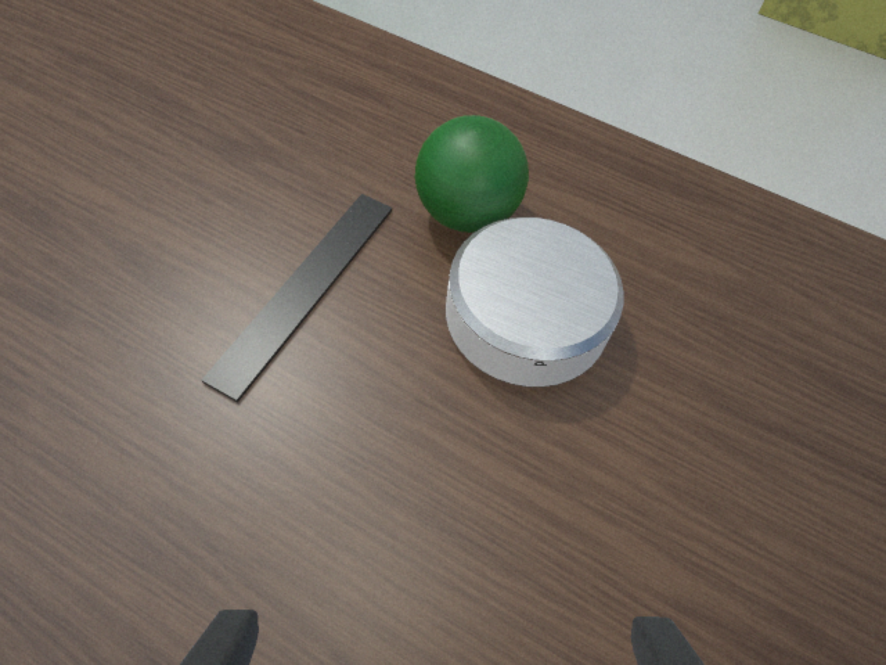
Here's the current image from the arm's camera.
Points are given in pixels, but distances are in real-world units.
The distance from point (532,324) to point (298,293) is 12.4 centimetres.
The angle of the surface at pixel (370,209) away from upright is 90 degrees.
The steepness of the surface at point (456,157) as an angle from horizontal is 35 degrees.
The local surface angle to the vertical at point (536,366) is 1 degree.
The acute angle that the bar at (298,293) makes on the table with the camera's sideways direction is 61 degrees.
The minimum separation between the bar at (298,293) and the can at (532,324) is 5.5 centimetres.
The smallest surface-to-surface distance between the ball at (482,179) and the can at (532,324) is 0.4 centimetres.
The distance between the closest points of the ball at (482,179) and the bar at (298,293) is 2.0 centimetres.
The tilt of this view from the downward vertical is 32 degrees.
